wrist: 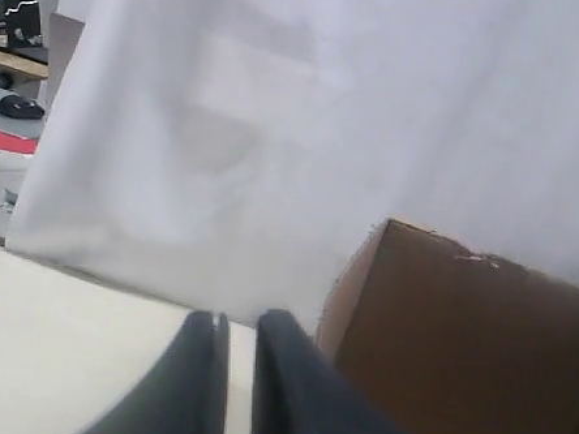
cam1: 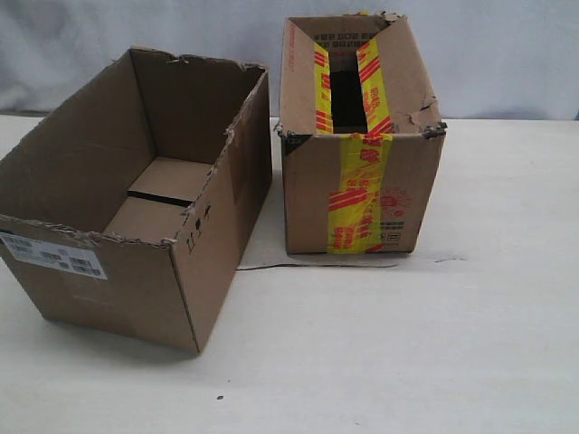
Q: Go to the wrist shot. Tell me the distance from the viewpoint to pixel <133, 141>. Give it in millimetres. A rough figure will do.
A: ~656 millimetres
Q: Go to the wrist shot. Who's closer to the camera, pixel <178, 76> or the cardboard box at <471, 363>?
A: The cardboard box at <471, 363>
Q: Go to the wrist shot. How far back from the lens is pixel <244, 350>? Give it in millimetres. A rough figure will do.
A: ~99 millimetres
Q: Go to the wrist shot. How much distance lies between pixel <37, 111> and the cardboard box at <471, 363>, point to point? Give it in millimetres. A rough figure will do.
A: ~1161 millimetres
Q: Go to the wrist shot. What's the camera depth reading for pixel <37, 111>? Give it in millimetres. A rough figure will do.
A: ~1385 millimetres
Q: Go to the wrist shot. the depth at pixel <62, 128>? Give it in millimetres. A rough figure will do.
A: ~643 millimetres
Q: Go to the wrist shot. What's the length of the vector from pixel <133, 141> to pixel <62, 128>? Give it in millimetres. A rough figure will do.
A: ~73 millimetres
